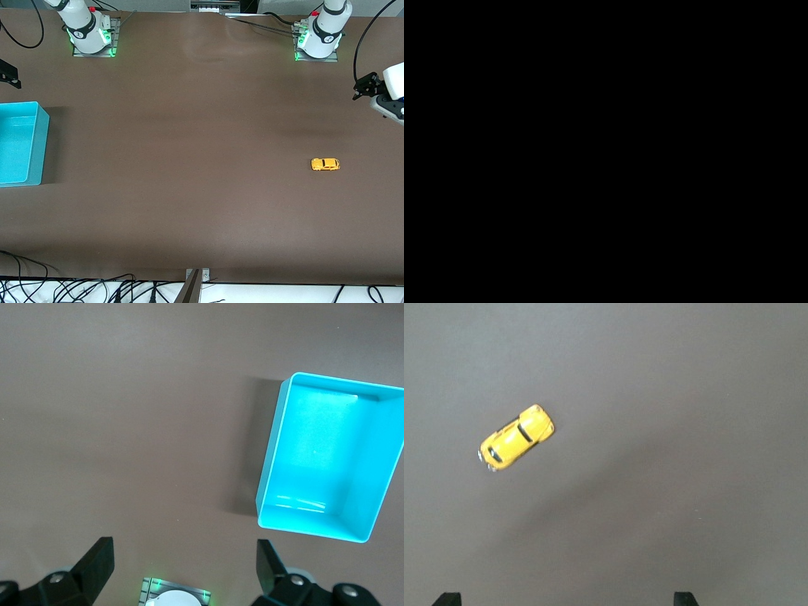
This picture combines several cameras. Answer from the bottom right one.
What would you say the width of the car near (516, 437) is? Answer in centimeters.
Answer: ~4.5 cm
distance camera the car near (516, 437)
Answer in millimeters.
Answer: ~478 mm
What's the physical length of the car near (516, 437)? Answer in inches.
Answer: ~4.3 in
